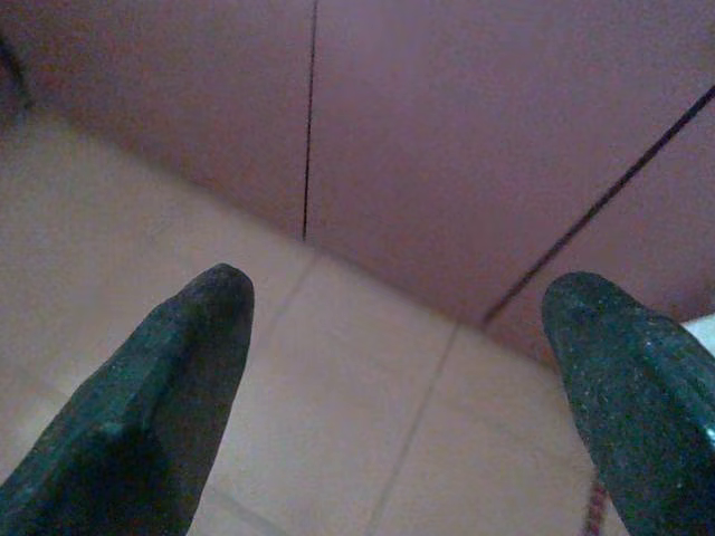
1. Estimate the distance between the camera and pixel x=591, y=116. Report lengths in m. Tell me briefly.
Roughly 0.395 m.
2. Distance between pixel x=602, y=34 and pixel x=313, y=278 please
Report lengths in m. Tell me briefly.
approx 0.603 m
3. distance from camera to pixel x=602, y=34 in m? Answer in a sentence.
The depth is 0.340 m.
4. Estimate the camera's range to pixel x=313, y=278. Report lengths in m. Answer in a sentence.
It's 0.839 m away.
